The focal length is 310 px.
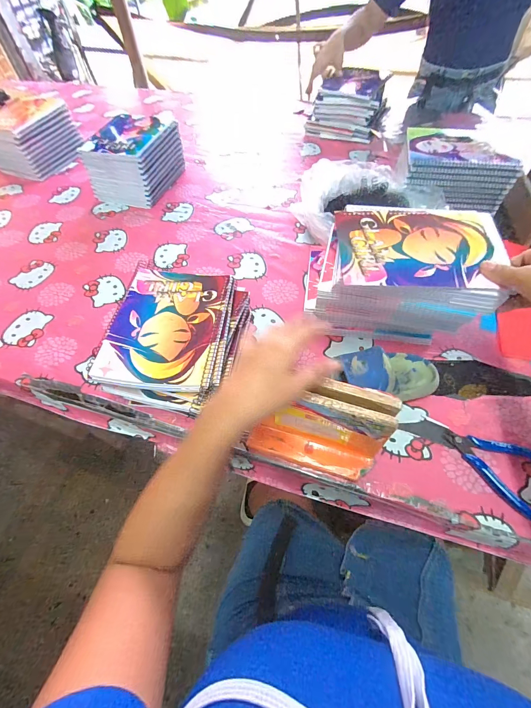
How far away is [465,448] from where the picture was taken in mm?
399

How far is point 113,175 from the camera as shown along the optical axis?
2.309 ft

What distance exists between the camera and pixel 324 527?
556 mm

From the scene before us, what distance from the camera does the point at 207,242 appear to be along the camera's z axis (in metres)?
0.669

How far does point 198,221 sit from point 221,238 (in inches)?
3.57

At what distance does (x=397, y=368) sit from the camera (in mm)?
462

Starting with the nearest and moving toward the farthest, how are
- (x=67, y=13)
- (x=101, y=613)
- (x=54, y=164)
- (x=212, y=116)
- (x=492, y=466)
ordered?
1. (x=101, y=613)
2. (x=492, y=466)
3. (x=54, y=164)
4. (x=212, y=116)
5. (x=67, y=13)

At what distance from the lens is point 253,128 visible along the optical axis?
100.0 centimetres

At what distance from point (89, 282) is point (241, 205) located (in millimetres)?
388

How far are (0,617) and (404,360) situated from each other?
1458 millimetres

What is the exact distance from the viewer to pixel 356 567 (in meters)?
0.497

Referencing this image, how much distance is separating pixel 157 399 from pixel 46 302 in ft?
1.160

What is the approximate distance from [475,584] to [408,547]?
0.837m

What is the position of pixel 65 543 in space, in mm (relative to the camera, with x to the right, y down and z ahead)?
(-738, 699, 1146)

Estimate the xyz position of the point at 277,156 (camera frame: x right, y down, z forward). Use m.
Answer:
(0.032, -0.547, 0.862)

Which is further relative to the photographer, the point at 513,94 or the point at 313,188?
the point at 513,94

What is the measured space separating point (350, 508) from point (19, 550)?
50.28 inches

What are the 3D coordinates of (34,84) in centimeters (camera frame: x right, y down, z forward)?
(-104.0, -121.0, 139.7)

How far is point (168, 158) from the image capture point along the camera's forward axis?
759mm

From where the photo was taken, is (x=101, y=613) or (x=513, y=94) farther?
(x=513, y=94)

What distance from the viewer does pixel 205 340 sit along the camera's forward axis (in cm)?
41.3

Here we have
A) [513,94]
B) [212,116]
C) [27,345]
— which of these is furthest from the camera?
[513,94]

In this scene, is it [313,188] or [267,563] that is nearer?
[267,563]
